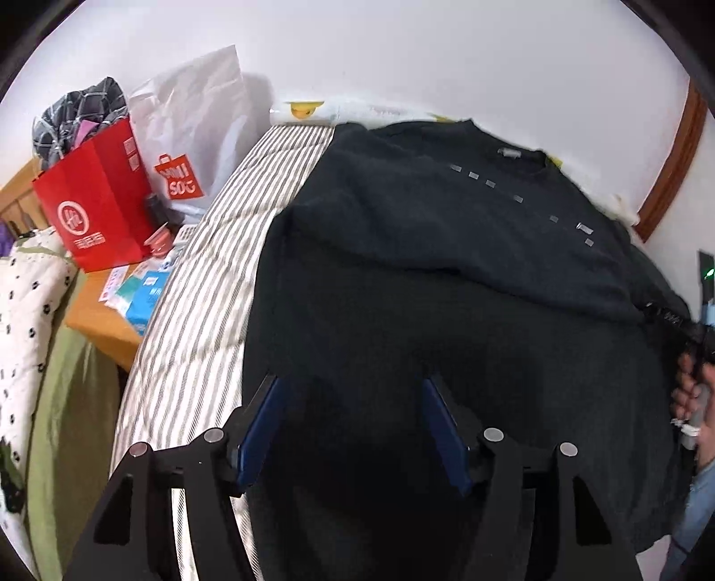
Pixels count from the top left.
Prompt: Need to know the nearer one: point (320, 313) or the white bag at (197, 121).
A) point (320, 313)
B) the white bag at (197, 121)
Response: A

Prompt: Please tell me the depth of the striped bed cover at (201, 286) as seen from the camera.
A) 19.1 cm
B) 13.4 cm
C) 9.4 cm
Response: A

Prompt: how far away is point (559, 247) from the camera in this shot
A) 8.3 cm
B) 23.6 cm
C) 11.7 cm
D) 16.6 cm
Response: B

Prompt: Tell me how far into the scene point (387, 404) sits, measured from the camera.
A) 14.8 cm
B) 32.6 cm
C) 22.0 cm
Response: A

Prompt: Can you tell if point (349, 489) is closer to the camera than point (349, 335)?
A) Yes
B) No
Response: A

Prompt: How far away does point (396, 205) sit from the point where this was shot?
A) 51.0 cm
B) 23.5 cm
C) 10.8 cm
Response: B

